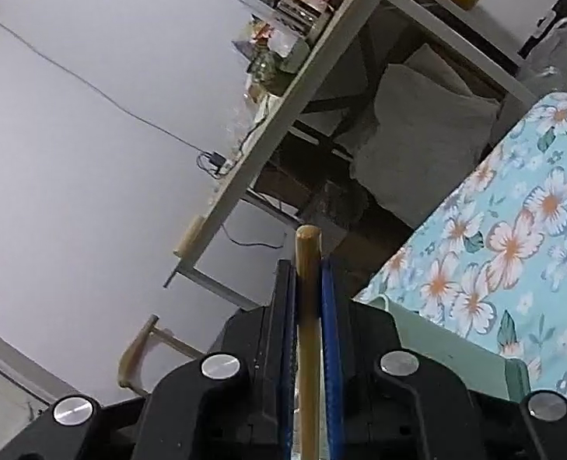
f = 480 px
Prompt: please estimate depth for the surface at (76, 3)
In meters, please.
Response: Around 2.42 meters.

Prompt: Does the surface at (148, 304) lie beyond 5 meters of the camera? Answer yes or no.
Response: No.

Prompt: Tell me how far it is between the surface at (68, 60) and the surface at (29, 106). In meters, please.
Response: It's about 0.48 meters.

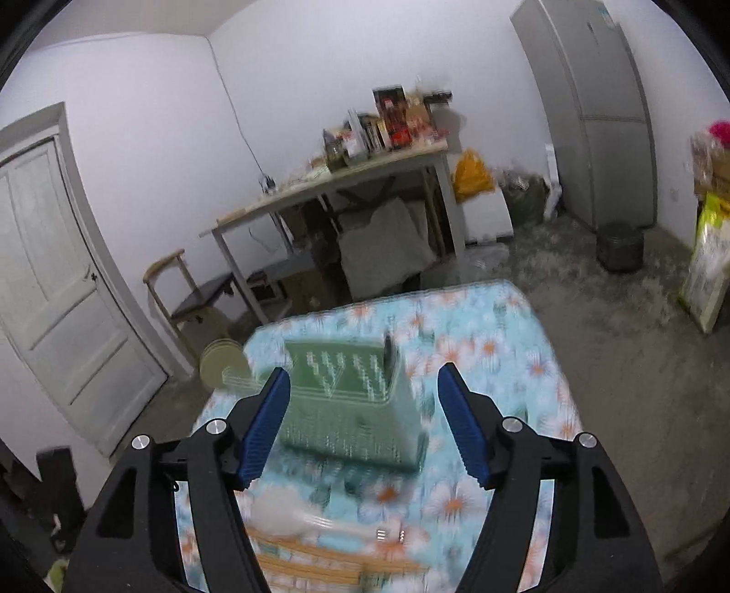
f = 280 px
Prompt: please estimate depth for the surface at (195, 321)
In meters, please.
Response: Around 1.62 meters.

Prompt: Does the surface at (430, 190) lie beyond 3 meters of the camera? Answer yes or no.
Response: No.

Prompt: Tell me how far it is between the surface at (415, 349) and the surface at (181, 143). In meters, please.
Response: It's about 2.24 meters.

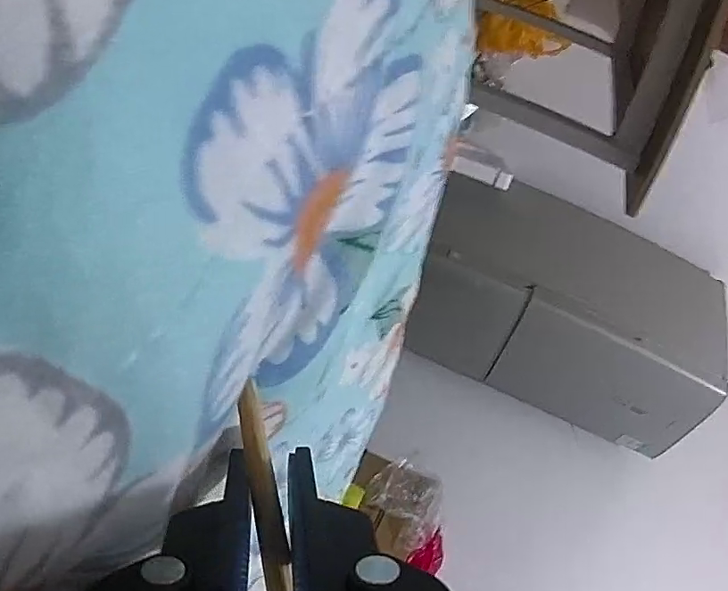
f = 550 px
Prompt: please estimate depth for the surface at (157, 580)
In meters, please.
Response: Around 0.07 meters.

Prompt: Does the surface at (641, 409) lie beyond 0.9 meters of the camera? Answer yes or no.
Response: Yes.

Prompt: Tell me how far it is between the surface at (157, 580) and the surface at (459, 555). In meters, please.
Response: It's about 2.14 meters.

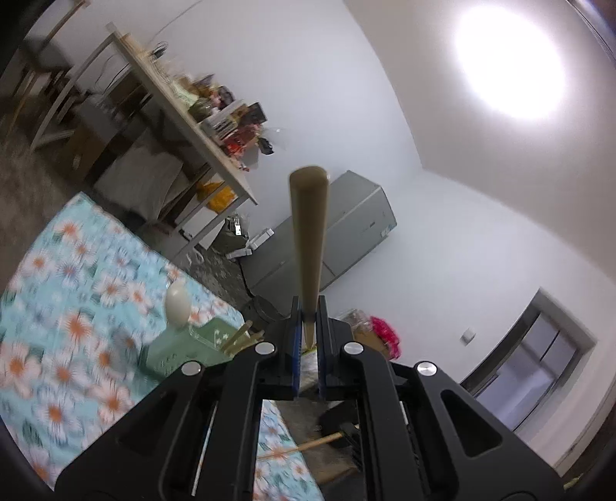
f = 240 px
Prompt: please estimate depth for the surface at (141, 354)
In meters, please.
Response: Around 0.26 meters.

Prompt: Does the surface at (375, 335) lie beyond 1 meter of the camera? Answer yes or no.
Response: Yes.

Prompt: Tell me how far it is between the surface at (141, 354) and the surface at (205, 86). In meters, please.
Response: It's about 1.85 meters.

